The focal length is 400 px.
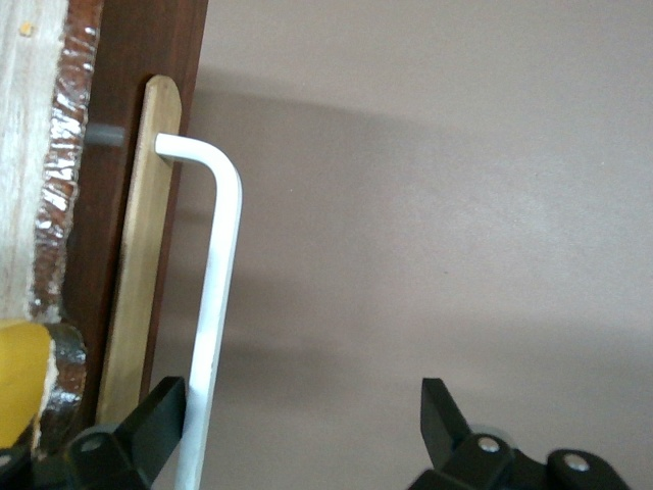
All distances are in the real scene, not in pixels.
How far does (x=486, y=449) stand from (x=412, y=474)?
21.3 cm

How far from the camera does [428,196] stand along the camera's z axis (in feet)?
0.934

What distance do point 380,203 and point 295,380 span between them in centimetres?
14.2

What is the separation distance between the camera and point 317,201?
11.26 inches

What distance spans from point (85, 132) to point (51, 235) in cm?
3.1

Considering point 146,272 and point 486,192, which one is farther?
point 486,192

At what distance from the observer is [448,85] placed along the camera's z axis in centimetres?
28.4

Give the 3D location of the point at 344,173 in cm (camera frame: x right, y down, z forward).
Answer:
(1.1, -5.5, 28.6)

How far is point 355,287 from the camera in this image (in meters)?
0.285

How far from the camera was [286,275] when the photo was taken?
0.286 metres

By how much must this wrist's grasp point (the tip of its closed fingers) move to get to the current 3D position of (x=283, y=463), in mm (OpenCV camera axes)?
(-24, 94, 122)

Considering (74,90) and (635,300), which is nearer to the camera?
(74,90)

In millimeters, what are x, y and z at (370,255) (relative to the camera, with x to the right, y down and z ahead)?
(30, 5, 285)

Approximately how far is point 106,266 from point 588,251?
0.301m

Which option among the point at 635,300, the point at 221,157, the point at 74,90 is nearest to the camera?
the point at 74,90

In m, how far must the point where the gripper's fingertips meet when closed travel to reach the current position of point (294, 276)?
0.130

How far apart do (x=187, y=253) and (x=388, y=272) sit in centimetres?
14.7

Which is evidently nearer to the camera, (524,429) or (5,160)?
(5,160)

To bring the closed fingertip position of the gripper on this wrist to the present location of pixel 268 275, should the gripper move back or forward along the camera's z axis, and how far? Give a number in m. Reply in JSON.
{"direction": "forward", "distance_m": 0.123}

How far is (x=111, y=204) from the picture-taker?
129 millimetres

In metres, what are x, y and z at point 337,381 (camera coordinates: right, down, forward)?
(0.005, 0.095, 0.285)

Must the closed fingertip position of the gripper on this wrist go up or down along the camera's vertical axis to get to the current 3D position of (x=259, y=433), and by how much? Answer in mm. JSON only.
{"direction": "down", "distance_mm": 72}

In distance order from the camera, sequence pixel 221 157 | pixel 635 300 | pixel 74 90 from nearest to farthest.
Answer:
pixel 74 90 < pixel 221 157 < pixel 635 300

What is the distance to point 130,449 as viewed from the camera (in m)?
0.112

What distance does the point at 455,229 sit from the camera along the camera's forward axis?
284 mm

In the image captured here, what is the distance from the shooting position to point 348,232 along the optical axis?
0.285 m

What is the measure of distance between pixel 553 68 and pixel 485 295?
0.560 ft
